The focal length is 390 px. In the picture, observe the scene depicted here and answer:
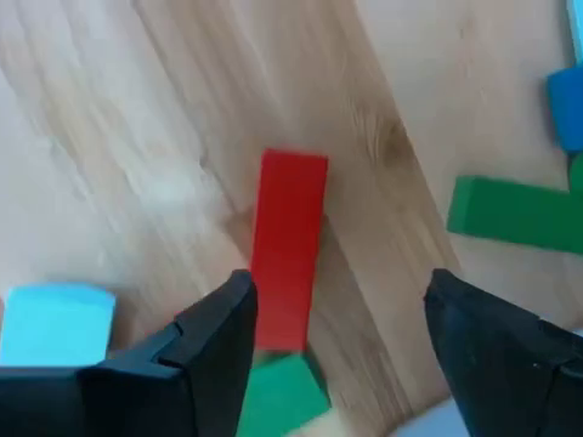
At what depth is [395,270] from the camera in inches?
6.43

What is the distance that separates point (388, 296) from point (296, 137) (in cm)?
7.6

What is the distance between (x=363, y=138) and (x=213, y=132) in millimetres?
59

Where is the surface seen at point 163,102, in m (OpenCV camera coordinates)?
(-0.049, -0.044, 0.152)

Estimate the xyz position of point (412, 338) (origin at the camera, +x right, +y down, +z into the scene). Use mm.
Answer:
(52, 52, 167)

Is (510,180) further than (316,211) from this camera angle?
Yes

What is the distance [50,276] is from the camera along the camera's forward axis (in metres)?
0.158

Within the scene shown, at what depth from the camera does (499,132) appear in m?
0.158

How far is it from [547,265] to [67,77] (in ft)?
0.685

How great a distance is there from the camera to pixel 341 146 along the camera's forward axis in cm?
15.7

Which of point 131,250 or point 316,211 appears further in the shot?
point 131,250

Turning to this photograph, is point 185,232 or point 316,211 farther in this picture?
point 185,232

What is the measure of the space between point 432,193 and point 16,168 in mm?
164

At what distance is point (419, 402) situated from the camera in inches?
6.72

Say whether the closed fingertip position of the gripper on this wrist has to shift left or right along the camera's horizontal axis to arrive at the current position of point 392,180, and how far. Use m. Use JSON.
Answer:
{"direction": "right", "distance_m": 0.028}

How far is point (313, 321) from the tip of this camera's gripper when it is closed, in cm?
6.0

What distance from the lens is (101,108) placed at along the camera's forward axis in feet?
0.496

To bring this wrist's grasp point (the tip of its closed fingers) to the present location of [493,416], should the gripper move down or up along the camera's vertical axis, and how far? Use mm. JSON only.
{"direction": "down", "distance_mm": 17}

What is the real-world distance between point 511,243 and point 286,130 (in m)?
0.107

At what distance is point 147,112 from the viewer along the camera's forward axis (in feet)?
0.499

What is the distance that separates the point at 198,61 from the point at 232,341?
0.369 ft

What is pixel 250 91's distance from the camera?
15.3 cm

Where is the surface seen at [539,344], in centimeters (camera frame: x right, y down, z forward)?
(4.1, 2.1, 6.2)

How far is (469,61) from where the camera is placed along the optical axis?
15.4cm

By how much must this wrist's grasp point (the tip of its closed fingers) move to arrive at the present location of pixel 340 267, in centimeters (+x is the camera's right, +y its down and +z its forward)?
(0.7, 0.0, 5.3)
